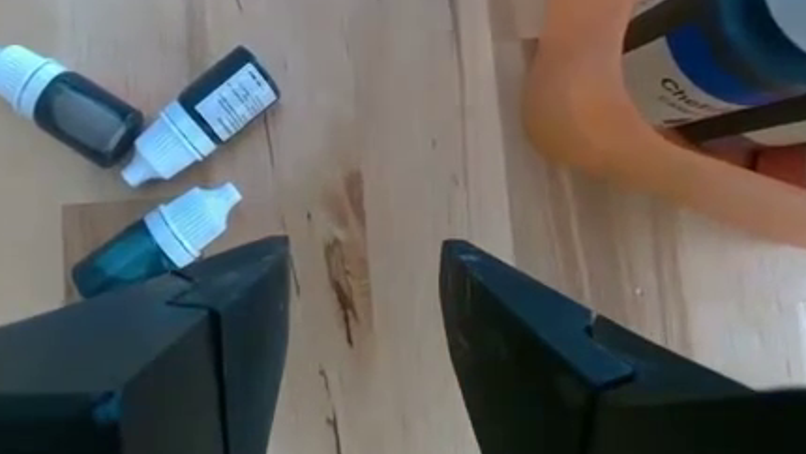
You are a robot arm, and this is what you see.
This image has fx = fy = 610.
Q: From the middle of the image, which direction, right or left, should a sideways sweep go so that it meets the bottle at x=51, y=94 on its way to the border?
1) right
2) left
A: 2
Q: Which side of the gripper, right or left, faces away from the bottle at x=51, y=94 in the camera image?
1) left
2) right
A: 2
